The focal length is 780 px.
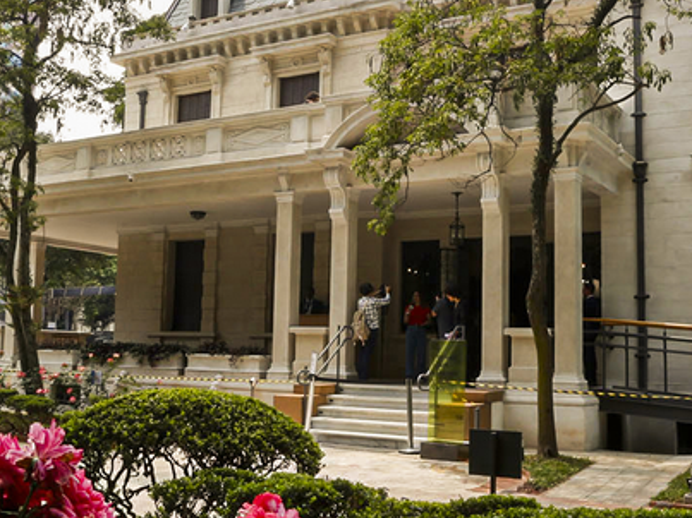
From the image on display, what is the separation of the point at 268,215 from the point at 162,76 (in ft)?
17.9

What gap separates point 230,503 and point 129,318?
18.1 m

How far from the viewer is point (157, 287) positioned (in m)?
20.9

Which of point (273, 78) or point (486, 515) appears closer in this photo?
point (486, 515)

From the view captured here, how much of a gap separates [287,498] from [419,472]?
6346 millimetres

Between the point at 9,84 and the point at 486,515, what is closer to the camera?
the point at 486,515

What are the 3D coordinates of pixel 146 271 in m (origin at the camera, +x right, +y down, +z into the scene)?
(-5.49, 0.43, 21.14)

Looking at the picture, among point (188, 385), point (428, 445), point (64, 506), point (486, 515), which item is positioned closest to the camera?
point (64, 506)

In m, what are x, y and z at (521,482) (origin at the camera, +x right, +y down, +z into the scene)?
(2.06, 2.71, 9.22)

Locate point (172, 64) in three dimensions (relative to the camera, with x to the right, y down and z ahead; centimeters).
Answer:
(-474, -516, 2134)

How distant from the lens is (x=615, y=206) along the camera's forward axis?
50.5 ft

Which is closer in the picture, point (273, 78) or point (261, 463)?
point (261, 463)

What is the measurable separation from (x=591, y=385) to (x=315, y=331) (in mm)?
5079

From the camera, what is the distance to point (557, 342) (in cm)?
1256

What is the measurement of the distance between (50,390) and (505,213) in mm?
8780

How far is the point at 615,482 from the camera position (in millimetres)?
9428

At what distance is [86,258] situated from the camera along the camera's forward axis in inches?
1341

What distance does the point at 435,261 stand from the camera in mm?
17877

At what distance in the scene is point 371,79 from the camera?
1169 centimetres

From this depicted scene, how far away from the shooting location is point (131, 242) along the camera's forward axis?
846 inches

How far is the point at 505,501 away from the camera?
3.92 m

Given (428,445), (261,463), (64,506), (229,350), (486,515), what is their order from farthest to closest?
(229,350), (428,445), (261,463), (486,515), (64,506)

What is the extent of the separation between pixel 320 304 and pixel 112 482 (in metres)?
12.8
